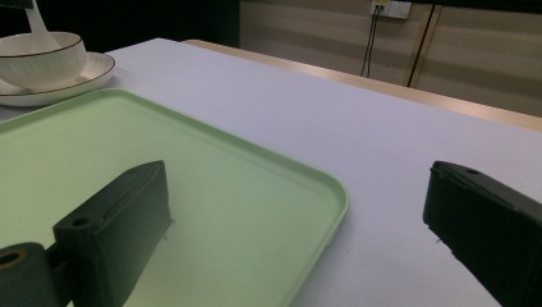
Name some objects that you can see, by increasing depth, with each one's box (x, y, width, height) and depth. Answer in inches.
green tray: [0, 90, 349, 217]; 8.5 in
white bowl: [0, 32, 87, 59]; 14.1 in
white spoon: [26, 0, 34, 54]; 15.8 in
white saucer: [0, 52, 115, 54]; 17.5 in

